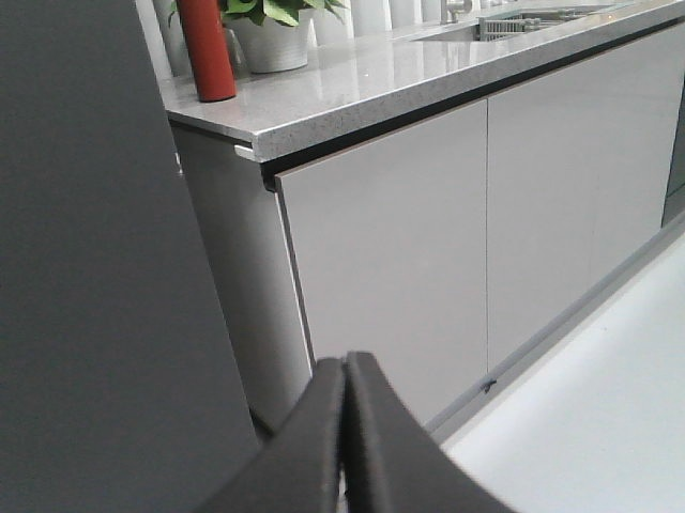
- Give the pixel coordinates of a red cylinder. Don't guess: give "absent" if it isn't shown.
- (206,48)
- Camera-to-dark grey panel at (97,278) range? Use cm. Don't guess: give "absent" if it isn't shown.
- Roughly 56.9 cm
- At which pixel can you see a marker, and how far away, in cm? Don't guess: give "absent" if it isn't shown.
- absent
